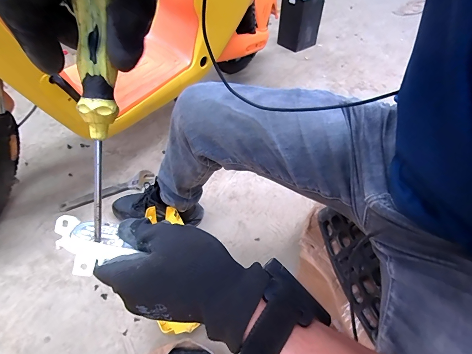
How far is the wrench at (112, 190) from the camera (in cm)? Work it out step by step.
Opposite edges: (61, 212), (154, 174)
Real span across the view ≈ 32.9 cm
Span in pixels = √((154 - 61)² + (212 - 174)²) = 100 px
Focal length ≈ 280 px
Depth = focal length × real span / span in pixels = 280 × 32.9 / 100 = 92.1 cm
